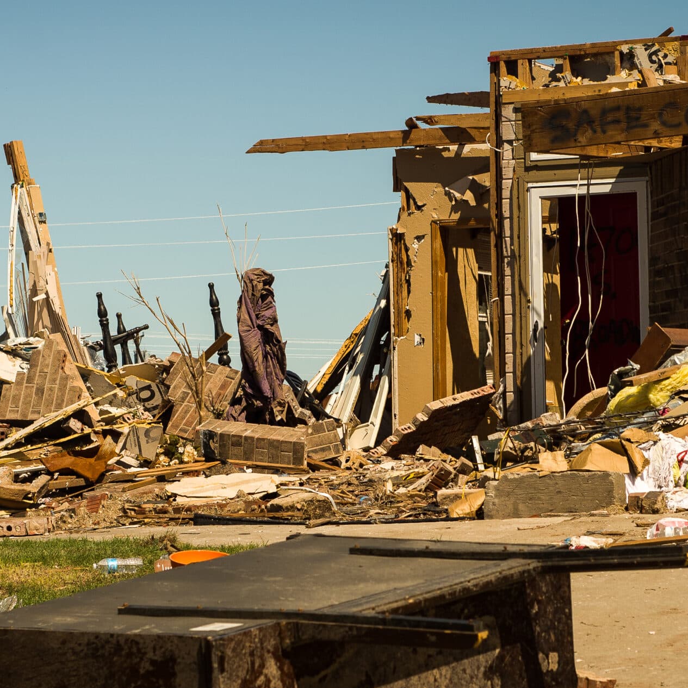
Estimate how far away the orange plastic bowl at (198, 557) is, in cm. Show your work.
Endpoints: (171, 564), (227, 553)
Actual span ≈ 29.0 cm
Apparent span = sqrt((227 - 171)^2 + (564 - 553)^2) = 57 px
Focal length ≈ 1280 px
Distance = focal length * actual span / apparent span = 1280 * 29.0 / 57 = 651.2 cm
